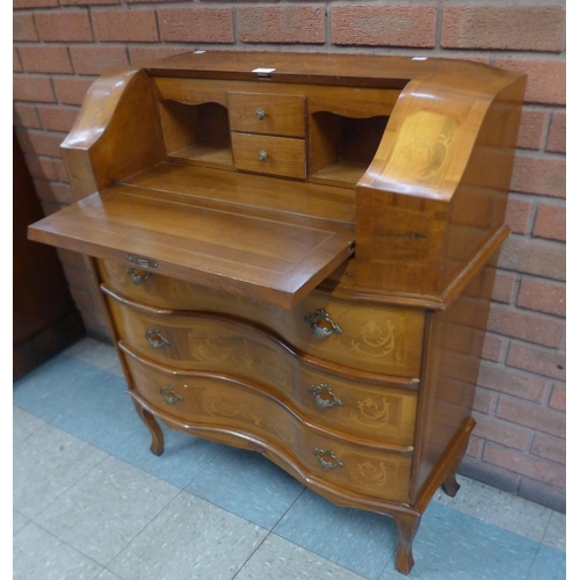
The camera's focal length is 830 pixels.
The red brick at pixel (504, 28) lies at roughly 4.9 ft from the camera.
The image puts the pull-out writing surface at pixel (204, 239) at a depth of 4.7 ft.
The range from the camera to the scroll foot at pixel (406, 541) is 5.6 ft.
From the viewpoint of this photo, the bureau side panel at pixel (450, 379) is 5.4 ft away.
